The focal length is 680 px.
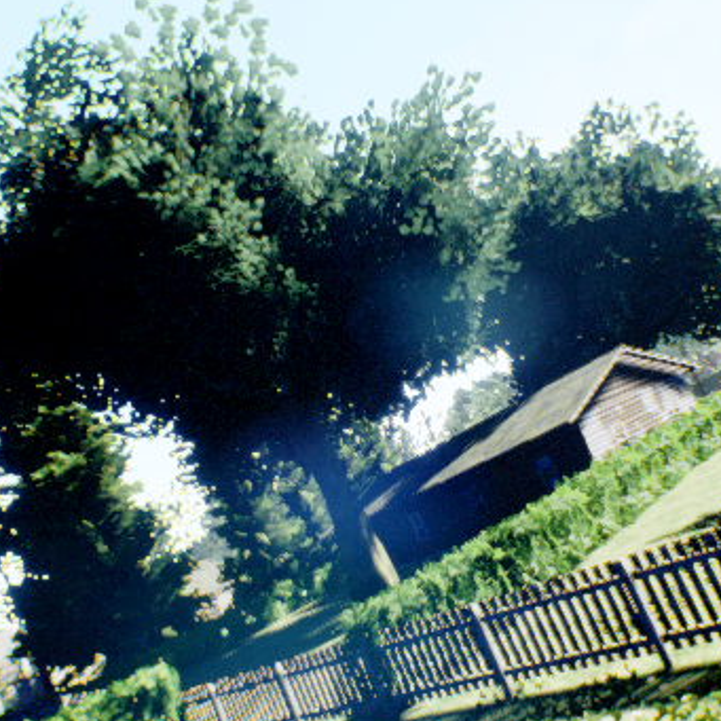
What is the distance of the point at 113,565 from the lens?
43815mm

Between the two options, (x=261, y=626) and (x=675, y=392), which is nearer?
(x=675, y=392)

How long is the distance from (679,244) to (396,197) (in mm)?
23591

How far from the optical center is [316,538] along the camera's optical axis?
51.3 m

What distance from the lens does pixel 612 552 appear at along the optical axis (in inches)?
631

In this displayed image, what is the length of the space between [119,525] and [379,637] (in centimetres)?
4076

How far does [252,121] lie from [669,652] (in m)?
24.2

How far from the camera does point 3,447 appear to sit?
47.8 metres

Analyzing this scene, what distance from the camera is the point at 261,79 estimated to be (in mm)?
27186

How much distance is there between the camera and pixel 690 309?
157 ft

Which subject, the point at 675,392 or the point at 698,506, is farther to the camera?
the point at 675,392

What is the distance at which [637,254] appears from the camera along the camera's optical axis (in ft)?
149

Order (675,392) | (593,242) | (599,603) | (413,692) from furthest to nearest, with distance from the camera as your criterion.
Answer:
(593,242), (675,392), (413,692), (599,603)

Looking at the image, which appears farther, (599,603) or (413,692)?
(413,692)

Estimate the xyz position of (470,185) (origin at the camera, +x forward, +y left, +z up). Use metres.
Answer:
(27.64, -4.56, 7.09)

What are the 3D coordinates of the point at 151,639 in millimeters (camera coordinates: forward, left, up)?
(45634, 13896, -18788)

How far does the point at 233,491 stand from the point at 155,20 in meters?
31.7

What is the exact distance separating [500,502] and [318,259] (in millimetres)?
14481

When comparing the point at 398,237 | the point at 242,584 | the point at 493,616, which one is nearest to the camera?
the point at 493,616

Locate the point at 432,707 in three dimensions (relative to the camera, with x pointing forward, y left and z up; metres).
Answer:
(10.57, -1.18, -5.59)

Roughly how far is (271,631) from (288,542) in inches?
348

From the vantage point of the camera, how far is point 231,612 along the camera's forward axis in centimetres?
4112

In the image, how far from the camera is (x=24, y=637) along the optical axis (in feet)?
147
